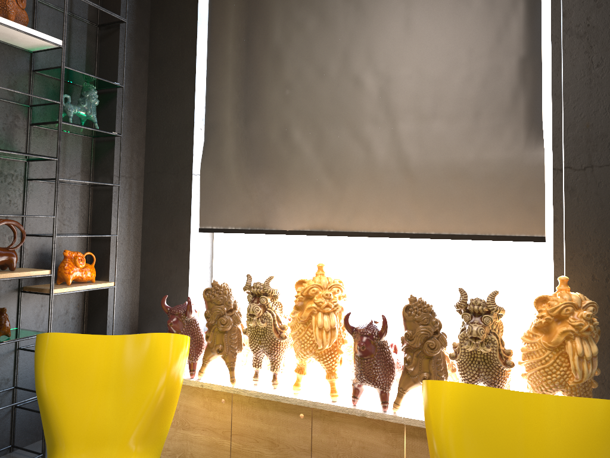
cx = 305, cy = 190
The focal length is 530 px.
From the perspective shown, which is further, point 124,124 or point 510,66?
point 124,124

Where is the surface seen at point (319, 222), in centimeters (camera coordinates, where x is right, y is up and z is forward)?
(9, -20, 326)

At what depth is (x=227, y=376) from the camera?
9.46 feet

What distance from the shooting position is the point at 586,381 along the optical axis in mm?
2063

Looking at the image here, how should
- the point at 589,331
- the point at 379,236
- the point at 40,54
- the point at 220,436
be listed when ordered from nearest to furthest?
the point at 589,331, the point at 220,436, the point at 379,236, the point at 40,54

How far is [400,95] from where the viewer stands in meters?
3.10

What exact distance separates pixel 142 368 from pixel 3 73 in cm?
199

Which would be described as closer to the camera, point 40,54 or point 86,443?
point 86,443

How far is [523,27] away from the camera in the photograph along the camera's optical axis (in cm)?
284

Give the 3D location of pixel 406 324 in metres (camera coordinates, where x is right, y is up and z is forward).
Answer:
(0.45, -0.59, 2.33)

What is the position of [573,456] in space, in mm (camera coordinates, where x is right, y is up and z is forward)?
(757, -749, 1487)

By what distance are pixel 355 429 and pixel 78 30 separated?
9.95ft

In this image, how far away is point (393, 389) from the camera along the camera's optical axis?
2.71 metres

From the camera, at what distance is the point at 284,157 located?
3358 mm

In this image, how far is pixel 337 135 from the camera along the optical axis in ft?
10.7

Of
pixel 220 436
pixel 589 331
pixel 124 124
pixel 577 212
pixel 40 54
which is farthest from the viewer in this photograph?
pixel 124 124

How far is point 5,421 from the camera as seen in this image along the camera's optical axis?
307cm

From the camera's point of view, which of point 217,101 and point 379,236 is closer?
point 379,236

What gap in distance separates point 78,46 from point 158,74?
1.86 ft

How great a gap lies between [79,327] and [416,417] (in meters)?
2.36

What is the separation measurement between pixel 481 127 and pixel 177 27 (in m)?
2.27

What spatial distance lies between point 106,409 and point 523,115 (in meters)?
2.46

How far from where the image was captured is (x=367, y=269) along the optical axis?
340 cm
